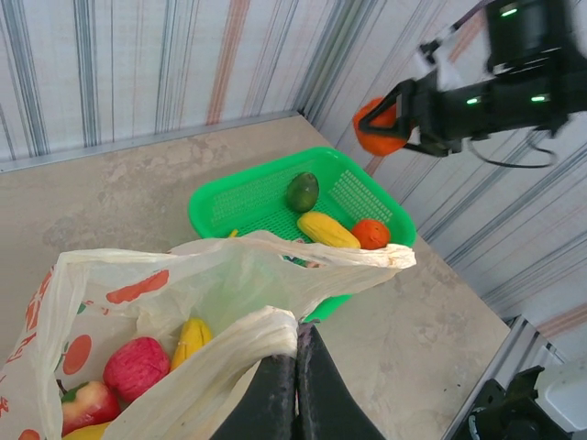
Seen from the camera, which is farther off, the red fruit at x=136, y=367 or the spot at x=269, y=200?
The spot at x=269, y=200.

Okay, the spot at x=150, y=106 versus the apple at x=87, y=405: which one's closer to the camera?
The apple at x=87, y=405.

The spot at x=316, y=29 is it farther from camera than the spot at x=528, y=350?
Yep.

Depth reading at the spot at x=486, y=259? Roughly is fine. Don't use digits.
Seven hundred eighty-seven millimetres.

Tell me how far it is between the apple at x=87, y=405 and the red fruit at x=136, y=367. Roughly is fine. Don't use digits.
Fifty-six millimetres.

For my depth test, please say which of the spot at x=138, y=147 and the spot at x=526, y=113 is the farther object.
The spot at x=138, y=147.

